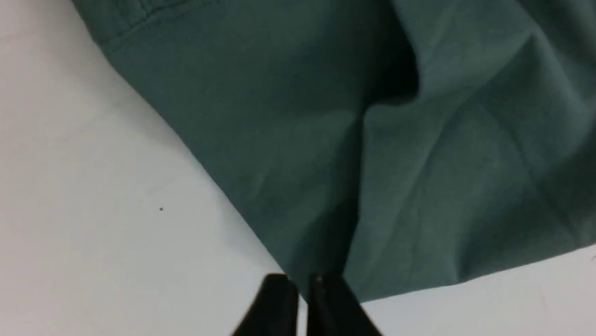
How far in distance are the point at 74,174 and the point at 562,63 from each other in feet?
0.559

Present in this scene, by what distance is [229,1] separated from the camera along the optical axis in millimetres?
183

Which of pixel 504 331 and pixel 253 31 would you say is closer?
pixel 253 31

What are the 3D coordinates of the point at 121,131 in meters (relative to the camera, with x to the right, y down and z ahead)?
(-0.054, -0.011, 0.189)

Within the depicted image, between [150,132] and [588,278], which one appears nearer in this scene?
[150,132]

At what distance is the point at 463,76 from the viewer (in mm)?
208

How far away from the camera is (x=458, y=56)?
0.202m

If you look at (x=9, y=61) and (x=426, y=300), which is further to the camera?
(x=426, y=300)

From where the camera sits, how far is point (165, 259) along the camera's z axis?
206 mm

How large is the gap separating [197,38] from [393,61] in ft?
0.214

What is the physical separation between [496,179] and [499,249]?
0.028 meters

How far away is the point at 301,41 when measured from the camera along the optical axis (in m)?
0.194

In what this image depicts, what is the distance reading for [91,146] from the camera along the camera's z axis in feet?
0.615

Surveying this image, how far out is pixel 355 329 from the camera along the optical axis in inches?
3.65

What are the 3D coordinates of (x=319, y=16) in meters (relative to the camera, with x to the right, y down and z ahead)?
(0.007, -0.048, 0.194)

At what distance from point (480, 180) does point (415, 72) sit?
51 mm

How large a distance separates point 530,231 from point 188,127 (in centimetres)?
13.5

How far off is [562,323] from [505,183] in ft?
0.275

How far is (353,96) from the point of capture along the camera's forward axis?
8.09 inches

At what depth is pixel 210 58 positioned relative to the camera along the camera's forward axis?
0.615ft

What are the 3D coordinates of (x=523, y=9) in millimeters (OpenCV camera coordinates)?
(76, -54, 211)
